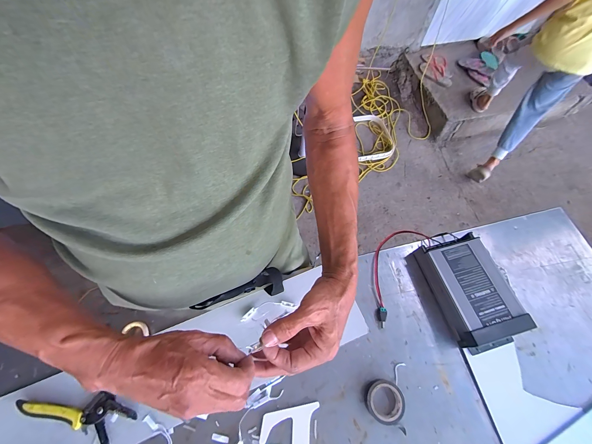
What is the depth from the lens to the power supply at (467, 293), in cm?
45.3
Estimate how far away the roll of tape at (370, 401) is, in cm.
39.5
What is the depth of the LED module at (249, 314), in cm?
44.6
